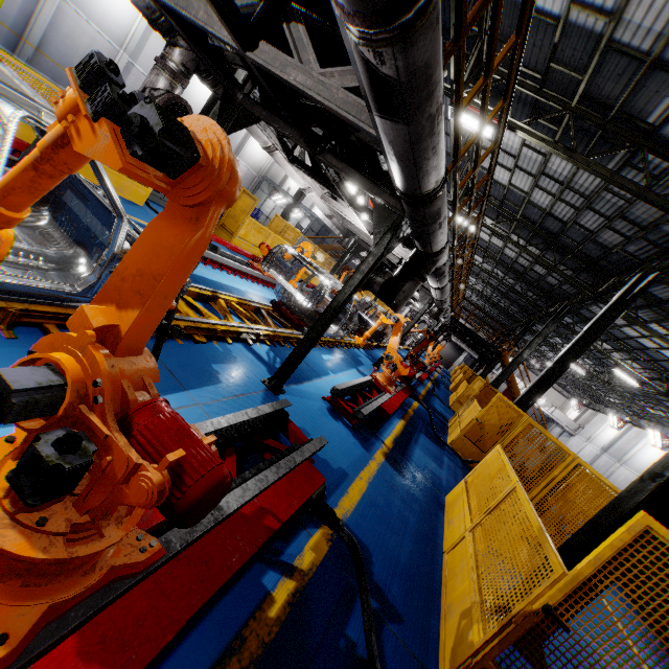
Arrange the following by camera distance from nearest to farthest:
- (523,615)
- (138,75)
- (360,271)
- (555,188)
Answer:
1. (523,615)
2. (360,271)
3. (555,188)
4. (138,75)

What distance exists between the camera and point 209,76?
562 cm

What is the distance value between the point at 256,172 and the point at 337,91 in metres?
37.2

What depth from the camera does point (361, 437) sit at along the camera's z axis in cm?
633

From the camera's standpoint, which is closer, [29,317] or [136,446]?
[136,446]

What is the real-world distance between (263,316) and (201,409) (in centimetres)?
452

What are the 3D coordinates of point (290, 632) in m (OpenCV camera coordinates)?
(-0.32, 2.16, 2.43)

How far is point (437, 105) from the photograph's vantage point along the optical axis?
2.27 m

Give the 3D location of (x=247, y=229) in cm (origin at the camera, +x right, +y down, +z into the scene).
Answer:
(-359, -432, 1374)

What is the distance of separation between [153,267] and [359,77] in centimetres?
202

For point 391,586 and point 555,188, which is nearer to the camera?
point 391,586

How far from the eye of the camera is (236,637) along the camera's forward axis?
2176 mm

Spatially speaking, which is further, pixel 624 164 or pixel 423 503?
pixel 624 164

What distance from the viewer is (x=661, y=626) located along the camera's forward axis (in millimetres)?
8547

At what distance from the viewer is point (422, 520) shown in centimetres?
523

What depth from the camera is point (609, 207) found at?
36.2ft

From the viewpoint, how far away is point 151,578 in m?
1.56

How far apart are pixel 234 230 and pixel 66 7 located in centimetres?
1832

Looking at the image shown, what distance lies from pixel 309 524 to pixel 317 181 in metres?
6.93

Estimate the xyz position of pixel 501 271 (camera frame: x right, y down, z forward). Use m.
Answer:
(12.27, -4.66, 24.62)

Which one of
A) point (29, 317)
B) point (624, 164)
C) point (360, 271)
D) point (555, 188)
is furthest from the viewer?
point (555, 188)

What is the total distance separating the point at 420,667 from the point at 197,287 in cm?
617

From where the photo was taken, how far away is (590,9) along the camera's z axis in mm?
6586
